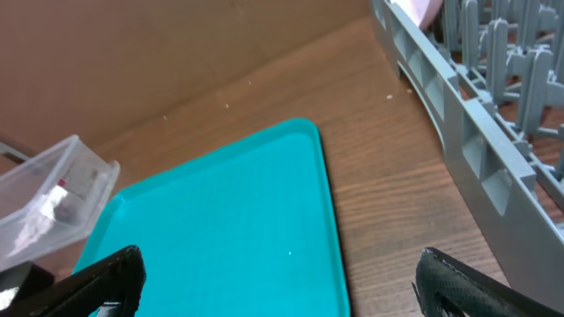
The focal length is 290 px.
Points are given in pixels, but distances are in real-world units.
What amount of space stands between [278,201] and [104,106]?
1.907ft

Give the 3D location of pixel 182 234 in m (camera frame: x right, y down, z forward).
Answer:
(-0.133, 0.106, 0.392)

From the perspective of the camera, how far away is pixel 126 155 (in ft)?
2.155

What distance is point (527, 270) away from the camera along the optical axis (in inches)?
6.60

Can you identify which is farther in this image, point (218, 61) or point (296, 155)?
point (218, 61)

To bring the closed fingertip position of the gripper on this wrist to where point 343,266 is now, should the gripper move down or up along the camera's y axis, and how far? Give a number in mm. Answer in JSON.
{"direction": "down", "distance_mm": 67}

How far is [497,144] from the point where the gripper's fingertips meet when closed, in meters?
0.148

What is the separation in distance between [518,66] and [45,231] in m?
0.736

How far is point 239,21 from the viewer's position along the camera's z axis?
1.808ft

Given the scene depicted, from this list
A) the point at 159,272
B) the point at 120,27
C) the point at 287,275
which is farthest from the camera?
the point at 120,27

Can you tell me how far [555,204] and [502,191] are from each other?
73 millimetres

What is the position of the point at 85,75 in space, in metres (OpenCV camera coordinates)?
(-0.436, -0.184, 0.635)

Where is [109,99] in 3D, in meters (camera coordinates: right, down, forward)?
(-0.410, -0.138, 0.685)

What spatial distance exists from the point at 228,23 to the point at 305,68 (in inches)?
6.98

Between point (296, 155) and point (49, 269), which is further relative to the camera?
point (49, 269)

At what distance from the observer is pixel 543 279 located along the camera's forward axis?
153 millimetres

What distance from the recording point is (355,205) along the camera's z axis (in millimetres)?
298

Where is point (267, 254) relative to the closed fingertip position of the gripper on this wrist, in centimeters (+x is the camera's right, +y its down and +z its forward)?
(-1.3, 7.1, 21.3)

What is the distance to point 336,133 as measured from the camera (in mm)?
381

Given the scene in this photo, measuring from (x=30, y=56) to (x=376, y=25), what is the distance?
70.1cm

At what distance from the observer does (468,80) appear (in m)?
0.307

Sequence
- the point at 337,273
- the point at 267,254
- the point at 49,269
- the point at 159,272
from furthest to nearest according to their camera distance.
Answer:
1. the point at 49,269
2. the point at 159,272
3. the point at 267,254
4. the point at 337,273

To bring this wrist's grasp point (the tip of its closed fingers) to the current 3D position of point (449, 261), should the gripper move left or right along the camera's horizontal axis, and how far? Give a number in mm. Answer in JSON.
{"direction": "right", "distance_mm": 48}

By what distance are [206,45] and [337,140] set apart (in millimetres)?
375

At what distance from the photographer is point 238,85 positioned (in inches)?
24.08

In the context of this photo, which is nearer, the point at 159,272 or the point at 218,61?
the point at 159,272

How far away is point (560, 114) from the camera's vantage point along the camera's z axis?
0.831 ft
